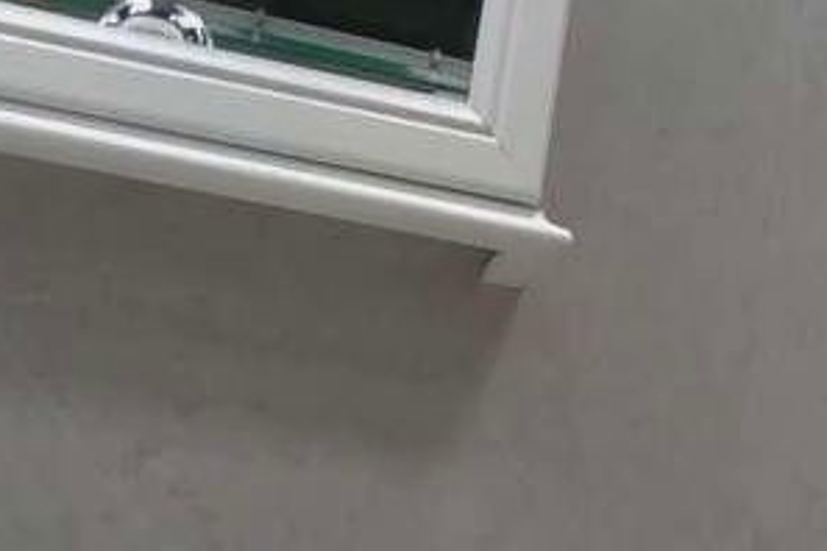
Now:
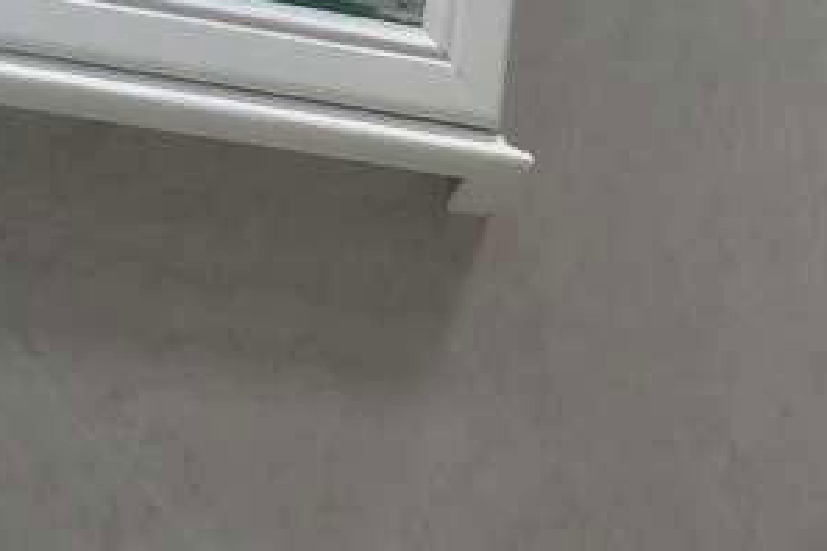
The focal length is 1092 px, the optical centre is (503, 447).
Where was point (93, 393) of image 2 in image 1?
[119, 448]
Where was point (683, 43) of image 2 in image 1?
[722, 124]
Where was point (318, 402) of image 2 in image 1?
[344, 466]
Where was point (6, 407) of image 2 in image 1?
[32, 458]
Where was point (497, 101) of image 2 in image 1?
[538, 177]
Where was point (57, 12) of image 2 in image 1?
[102, 73]
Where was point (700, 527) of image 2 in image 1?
out of view
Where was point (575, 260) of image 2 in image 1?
[606, 334]
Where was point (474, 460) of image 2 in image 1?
[497, 531]
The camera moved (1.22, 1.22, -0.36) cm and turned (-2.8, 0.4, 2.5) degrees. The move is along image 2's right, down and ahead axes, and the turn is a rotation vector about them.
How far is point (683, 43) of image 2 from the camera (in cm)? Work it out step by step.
Same point in image 1: (722, 124)
Lens distortion: small
Corrected for the turn = (722, 124) rotated by (2.8, -0.4, -2.5) degrees = (702, 56)
Parallax in x = 702 - 683 = 19 px
Pixels from centre = 702 - 503 = 199 px
Depth = (focal length * move right - pixels from centre * move ahead) / parallax = (1092 * 1.22 - 199 * (-0.36)) / 19 = (1332.24 - (-71.64)) / 19 = 1403.88 / 19 = 73.9 cm
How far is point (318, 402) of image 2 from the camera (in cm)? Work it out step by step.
Same point in image 1: (344, 466)
Lens distortion: small
Corrected for the turn = (344, 466) rotated by (2.8, -0.4, -2.5) degrees = (336, 420)
Parallax in x = 336 - 318 = 18 px
Pixels from centre = 336 - 503 = -167 px
Depth = (focal length * move right - pixels from centre * move ahead) / parallax = (1092 * 1.22 - (-167) * (-0.36)) / 18 = (1332.24 - 60.12) / 18 = 1272.12 / 18 = 70.7 cm
